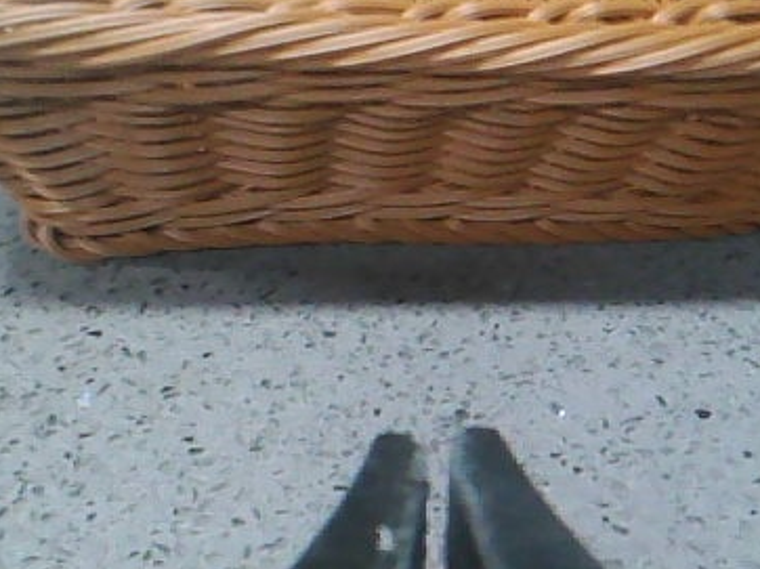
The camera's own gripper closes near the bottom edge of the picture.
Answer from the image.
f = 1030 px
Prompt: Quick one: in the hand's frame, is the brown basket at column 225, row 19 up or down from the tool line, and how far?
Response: Up: 5.0 centimeters

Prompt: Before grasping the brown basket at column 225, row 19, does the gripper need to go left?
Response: Yes

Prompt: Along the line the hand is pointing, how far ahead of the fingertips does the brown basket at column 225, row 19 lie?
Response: 6.9 centimeters

